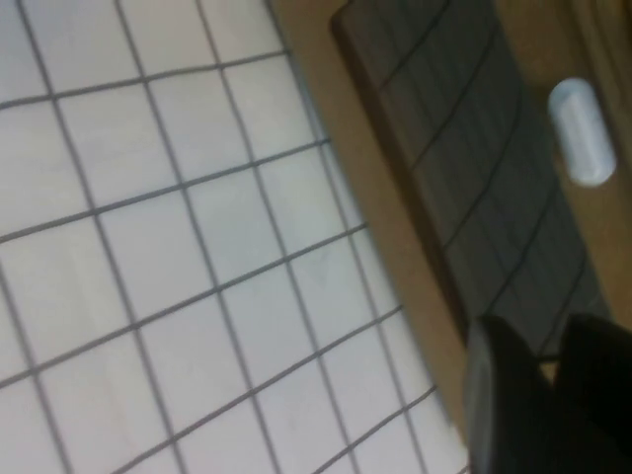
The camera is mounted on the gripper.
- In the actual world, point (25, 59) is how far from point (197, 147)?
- 8.1 centimeters
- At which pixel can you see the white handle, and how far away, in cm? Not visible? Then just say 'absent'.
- (582, 132), 21.4 centimeters
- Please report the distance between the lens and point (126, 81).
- 27.6 centimeters
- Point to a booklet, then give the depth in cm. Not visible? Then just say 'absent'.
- absent
